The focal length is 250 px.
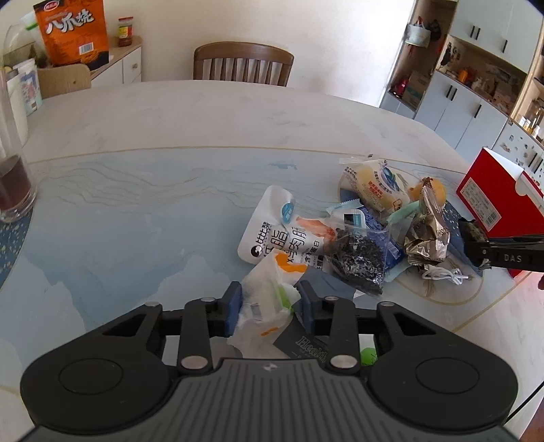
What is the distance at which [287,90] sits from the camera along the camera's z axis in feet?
1.800

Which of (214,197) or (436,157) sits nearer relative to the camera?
(214,197)

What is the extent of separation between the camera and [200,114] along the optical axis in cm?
38.3

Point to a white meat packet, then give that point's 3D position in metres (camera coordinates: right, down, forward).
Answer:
[272,235], at (0.003, 0.008, 0.217)

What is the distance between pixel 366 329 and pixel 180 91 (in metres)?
0.520

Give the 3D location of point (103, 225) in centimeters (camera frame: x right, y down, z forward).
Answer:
(-15.6, -0.1, 20.4)

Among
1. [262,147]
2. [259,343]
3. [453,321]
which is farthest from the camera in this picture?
[262,147]

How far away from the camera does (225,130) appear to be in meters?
0.357

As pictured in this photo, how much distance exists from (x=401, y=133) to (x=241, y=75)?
0.803 metres

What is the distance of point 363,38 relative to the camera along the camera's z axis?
973 mm

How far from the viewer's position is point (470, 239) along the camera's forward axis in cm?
24.6

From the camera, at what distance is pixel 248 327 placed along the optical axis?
0.137 meters

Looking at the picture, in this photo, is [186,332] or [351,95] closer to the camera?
[186,332]

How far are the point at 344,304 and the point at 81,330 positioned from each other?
180 millimetres

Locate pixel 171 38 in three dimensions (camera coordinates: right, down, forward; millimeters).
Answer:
(-426, -813, 823)

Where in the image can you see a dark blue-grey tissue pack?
(318, 282)

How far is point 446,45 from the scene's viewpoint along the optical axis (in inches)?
62.16

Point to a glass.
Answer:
(14, 190)

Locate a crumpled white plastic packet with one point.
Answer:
(262, 289)

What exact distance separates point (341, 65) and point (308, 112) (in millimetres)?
911

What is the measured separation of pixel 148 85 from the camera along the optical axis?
452mm

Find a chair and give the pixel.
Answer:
(243, 65)
